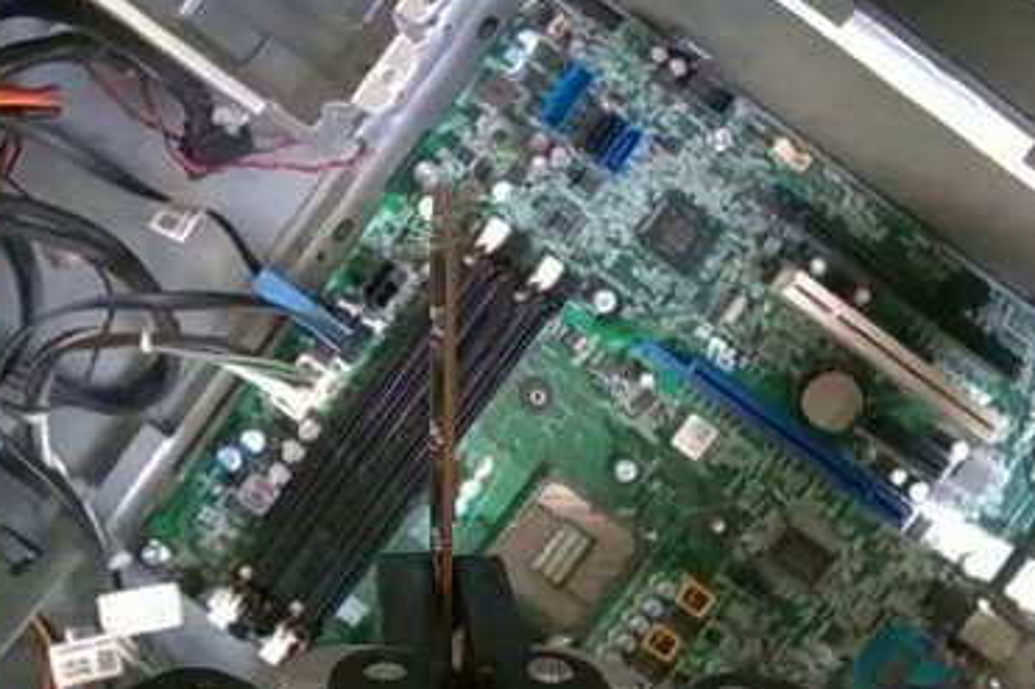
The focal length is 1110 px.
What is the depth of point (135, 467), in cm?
37.3
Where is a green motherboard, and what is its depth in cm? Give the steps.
Position in the image: (774, 389)
Edge pixels: (349, 251), (919, 663)
Size in pixels = √((919 - 349)² + (663 - 251)²) = 703 px
Real size ≈ 23.9 cm
Depth = focal length × real size / size in pixels = 1110 × 23.9 / 703 = 37.7 cm
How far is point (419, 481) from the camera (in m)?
0.363
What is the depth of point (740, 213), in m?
0.364
